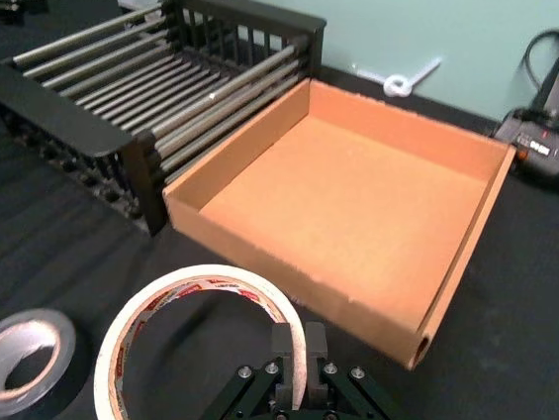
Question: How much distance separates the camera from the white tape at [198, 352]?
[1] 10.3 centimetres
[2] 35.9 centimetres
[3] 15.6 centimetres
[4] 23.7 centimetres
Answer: [4]

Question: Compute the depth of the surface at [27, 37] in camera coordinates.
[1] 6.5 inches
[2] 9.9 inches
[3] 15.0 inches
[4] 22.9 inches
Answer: [4]

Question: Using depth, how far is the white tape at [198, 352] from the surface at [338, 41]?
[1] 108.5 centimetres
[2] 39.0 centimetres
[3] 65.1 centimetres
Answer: [2]

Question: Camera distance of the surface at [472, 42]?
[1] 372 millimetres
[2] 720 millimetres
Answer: [1]

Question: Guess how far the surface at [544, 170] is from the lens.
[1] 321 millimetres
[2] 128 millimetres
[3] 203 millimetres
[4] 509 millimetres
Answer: [1]

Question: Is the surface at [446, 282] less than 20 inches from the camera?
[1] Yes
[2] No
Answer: [1]

